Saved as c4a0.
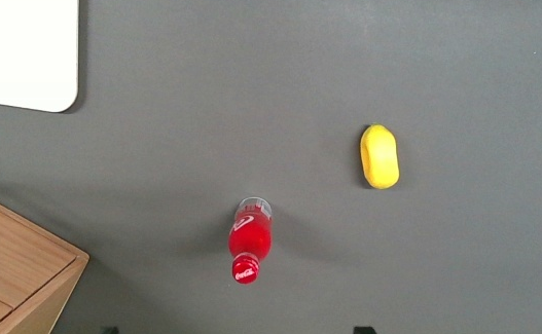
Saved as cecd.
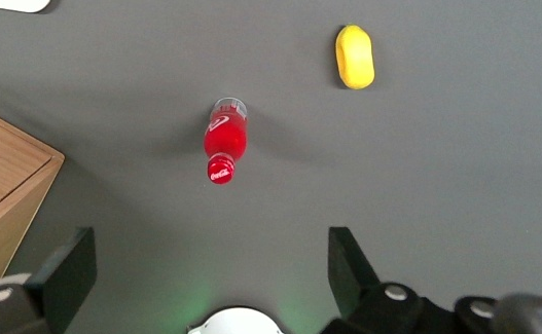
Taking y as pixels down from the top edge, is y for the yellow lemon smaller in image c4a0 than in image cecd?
no

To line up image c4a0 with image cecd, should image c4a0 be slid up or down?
up

